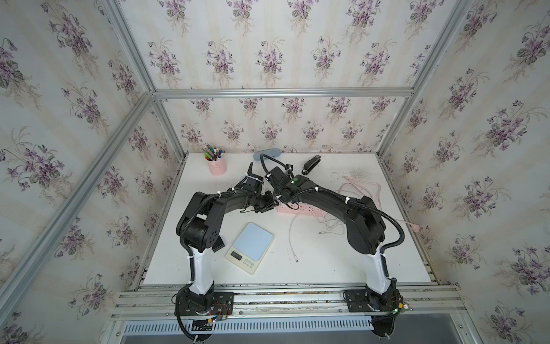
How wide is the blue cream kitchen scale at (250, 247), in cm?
13.6
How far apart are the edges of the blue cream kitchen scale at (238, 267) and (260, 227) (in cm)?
17.8
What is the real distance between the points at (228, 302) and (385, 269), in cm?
53.0
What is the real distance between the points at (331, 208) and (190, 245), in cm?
38.7
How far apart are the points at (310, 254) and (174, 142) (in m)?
0.908
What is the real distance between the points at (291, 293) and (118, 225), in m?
0.683
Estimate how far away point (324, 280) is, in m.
0.792
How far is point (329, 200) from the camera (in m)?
0.574
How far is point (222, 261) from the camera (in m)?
0.842
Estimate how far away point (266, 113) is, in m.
1.076
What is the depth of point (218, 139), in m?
1.181
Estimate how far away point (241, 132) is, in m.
1.157
